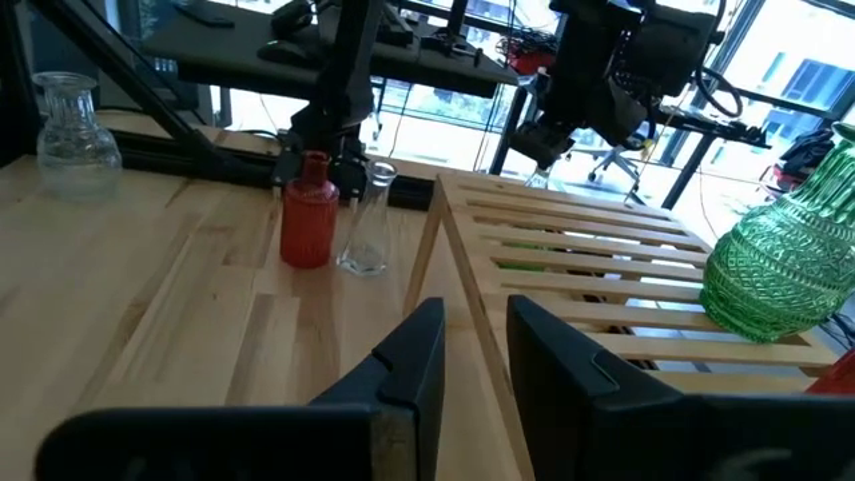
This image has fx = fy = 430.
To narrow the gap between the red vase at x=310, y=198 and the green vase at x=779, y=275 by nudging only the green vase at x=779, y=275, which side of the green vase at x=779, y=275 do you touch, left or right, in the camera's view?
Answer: right
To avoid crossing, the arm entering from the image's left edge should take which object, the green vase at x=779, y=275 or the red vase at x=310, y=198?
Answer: the red vase
